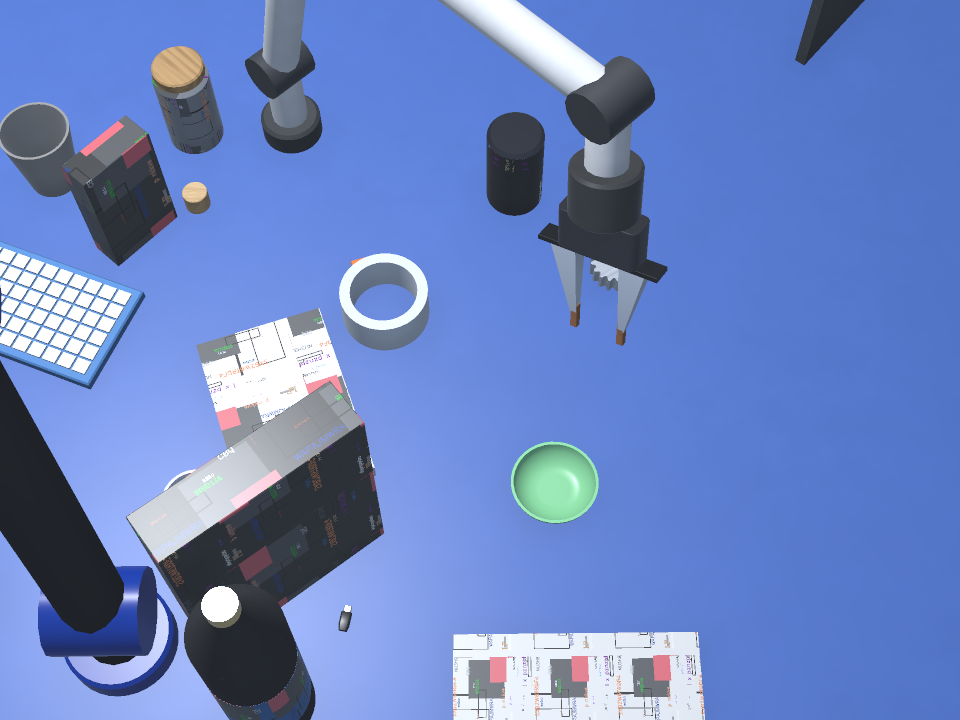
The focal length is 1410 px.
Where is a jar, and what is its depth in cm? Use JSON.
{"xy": [187, 99], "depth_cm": 163.1}
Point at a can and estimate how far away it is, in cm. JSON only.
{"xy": [515, 163], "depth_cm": 158.6}
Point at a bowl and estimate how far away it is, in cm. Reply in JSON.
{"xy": [554, 482], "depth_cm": 152.0}
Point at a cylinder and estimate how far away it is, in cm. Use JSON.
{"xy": [196, 197], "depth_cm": 166.8}
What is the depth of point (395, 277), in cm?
162.5
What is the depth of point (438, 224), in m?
1.68
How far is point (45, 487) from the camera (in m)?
1.09
